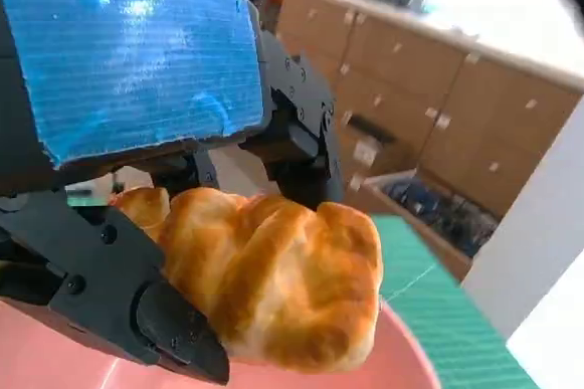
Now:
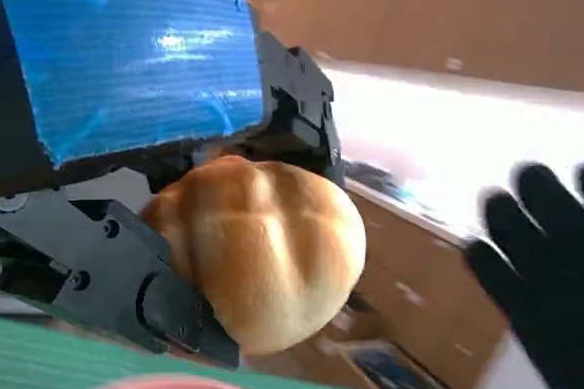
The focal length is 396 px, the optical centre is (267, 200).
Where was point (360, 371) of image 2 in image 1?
[390, 200]
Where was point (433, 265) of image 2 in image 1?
[463, 84]
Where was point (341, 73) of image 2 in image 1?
out of view
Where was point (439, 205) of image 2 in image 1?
[470, 13]
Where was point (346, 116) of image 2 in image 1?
out of view
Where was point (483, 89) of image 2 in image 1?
out of view
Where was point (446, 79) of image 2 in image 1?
out of view
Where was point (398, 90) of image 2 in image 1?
out of view
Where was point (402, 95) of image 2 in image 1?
out of view
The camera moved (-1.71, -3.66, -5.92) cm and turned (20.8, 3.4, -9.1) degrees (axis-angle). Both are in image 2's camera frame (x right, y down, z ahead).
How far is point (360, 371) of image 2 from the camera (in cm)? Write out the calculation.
Same point in image 1: (390, 200)
Lens distortion: small
Without the rotation = (390, 200) rotated by (-20.8, -3.4, 9.1) degrees = (359, 368)
Disparity in y = 368 − 371 = -3 px, too small to triangulate
Depth by eye ≈ 149.4 cm
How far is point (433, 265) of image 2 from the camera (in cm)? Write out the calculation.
Same point in image 1: (463, 84)
Lens distortion: small
Without the rotation = (463, 84) rotated by (-20.8, -3.4, 9.1) degrees = (434, 260)
Disparity in y = 260 − 265 = -5 px, too small to triangulate
Depth by eye ≈ 170.9 cm
